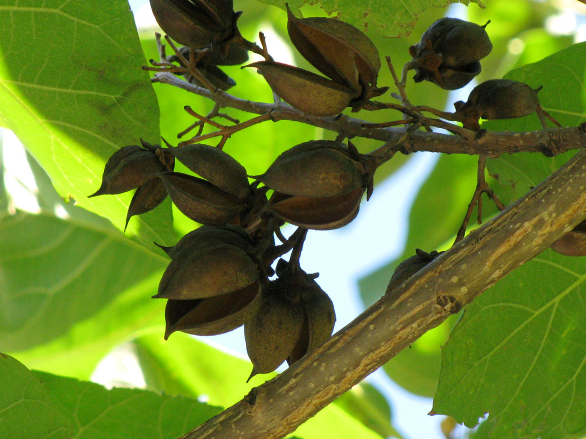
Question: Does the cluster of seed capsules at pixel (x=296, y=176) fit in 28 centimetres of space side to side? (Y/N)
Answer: Y

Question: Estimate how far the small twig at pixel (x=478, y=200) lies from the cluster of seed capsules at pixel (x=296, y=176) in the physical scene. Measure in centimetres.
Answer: 8.1

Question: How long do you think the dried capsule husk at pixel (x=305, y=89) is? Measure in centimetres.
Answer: 3.7

